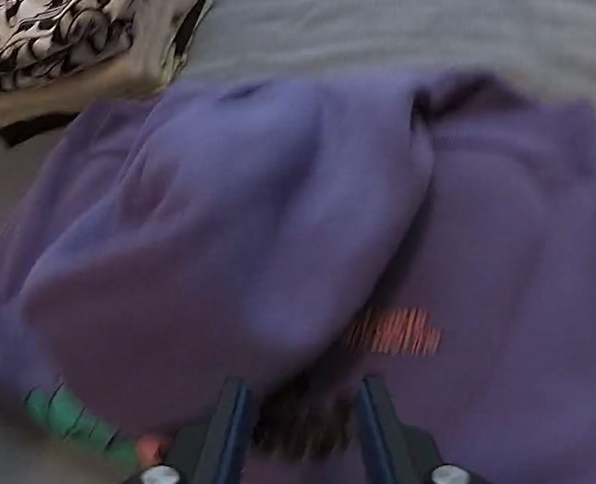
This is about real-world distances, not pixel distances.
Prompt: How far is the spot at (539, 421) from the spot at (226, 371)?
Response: approximately 14.6cm

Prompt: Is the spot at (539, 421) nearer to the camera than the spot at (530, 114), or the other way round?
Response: the spot at (539, 421)

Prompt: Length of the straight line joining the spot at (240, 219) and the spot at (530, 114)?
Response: approximately 21.4cm

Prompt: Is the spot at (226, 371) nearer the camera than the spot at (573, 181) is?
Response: yes

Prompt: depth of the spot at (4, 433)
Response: approximately 26.8cm

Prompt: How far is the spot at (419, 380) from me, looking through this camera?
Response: approximately 20.6cm

